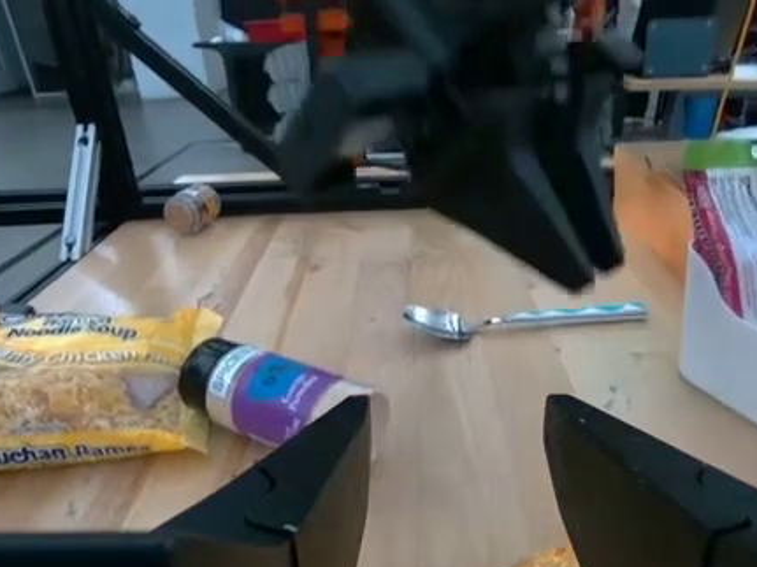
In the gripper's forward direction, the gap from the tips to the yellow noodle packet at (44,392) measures 6 in.
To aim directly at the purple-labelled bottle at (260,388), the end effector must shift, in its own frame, down.
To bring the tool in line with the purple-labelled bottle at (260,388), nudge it left.
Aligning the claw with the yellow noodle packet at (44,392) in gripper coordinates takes 8 in to the left and 3 in down.
